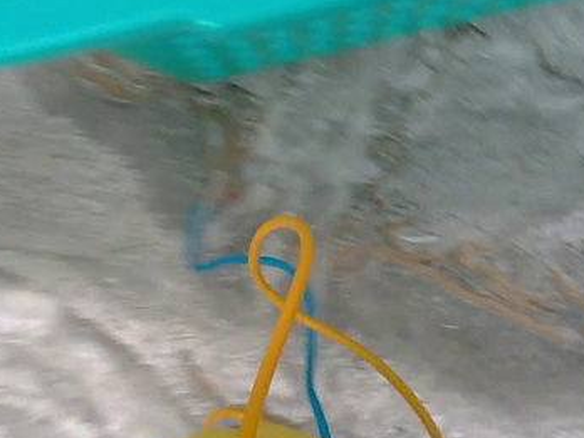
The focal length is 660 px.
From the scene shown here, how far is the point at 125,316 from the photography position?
19.8cm

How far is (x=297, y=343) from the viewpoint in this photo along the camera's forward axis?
0.192 m

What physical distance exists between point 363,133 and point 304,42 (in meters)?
0.036

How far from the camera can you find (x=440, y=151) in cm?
20.0

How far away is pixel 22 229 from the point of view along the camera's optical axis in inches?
8.15

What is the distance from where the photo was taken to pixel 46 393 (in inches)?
7.69

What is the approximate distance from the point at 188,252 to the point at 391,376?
7.0 cm

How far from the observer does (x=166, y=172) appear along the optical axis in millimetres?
206

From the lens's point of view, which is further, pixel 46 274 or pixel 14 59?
pixel 46 274

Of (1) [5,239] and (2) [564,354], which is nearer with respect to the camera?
(2) [564,354]

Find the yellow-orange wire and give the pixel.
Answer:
(272, 292)

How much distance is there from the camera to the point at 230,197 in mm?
203

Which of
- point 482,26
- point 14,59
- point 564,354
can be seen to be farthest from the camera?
point 482,26

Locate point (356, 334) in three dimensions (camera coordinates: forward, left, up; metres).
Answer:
(0.191, -0.018, -0.033)

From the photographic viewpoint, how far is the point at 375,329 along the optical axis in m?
0.191

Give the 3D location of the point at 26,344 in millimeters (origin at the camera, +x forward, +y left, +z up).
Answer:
(199, 83, -40)

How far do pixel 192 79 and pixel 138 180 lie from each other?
36 mm

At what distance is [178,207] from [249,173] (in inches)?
0.96
